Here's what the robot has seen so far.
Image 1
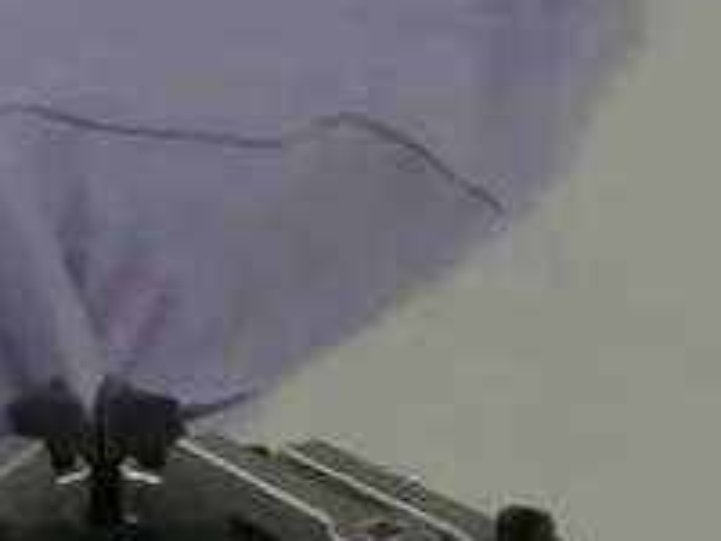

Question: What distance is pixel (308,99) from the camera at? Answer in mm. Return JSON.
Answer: {"value_mm": 343}

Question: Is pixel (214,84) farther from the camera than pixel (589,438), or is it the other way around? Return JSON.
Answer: {"value": "pixel (214,84)"}

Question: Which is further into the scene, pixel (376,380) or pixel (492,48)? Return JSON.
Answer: {"value": "pixel (492,48)"}

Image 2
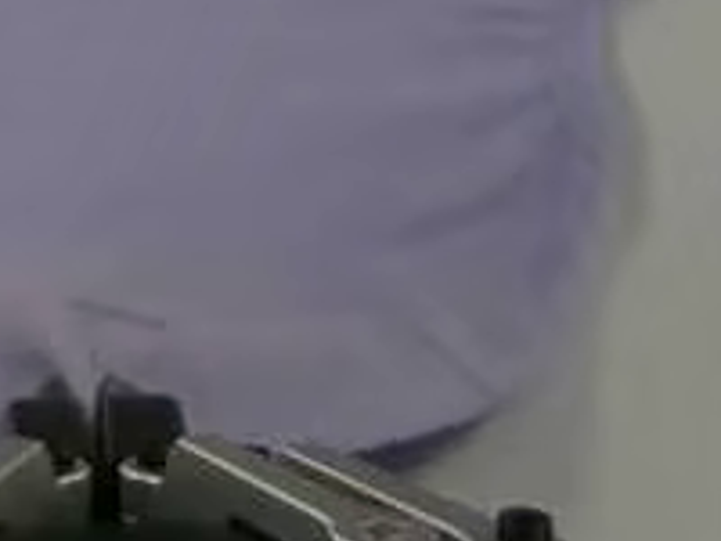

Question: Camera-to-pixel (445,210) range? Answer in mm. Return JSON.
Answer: {"value_mm": 386}

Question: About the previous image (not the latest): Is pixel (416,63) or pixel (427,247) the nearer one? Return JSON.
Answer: {"value": "pixel (427,247)"}

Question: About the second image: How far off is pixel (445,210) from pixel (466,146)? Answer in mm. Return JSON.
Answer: {"value_mm": 35}

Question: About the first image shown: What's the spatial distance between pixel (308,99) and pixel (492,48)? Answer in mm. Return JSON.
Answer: {"value_mm": 62}

